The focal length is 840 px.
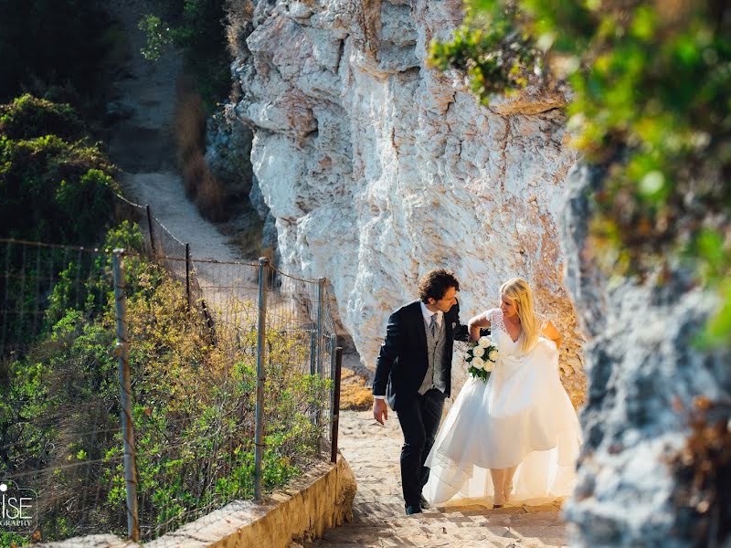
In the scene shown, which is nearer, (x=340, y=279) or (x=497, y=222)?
(x=497, y=222)

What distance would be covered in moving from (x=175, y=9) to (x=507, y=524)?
1868 centimetres

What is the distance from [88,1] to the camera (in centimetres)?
2246

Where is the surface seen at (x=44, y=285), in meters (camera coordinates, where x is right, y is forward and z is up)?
(-5.09, 13.24, -0.18)

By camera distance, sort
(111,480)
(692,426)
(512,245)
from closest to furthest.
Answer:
(692,426)
(111,480)
(512,245)

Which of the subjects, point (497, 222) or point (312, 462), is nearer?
point (312, 462)

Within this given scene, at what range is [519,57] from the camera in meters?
3.41

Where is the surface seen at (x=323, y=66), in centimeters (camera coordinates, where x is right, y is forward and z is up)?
(-62, 1222, 303)

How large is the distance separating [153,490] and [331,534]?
128 centimetres

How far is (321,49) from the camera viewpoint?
11793mm

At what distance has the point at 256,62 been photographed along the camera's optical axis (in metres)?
13.3

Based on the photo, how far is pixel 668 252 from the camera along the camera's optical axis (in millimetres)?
2159

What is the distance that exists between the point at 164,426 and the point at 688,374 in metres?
4.15

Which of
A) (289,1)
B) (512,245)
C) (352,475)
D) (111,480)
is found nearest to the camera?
(111,480)

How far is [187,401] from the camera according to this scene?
577 cm

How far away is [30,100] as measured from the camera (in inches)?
688

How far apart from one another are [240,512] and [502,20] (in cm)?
299

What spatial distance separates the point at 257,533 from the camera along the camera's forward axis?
14.8 feet

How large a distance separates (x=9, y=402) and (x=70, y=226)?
344 inches

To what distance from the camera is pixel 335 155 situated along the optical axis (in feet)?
41.5

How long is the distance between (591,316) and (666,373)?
0.70m

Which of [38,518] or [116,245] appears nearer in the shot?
[38,518]

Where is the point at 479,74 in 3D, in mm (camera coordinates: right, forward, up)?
(463, 3413, 813)
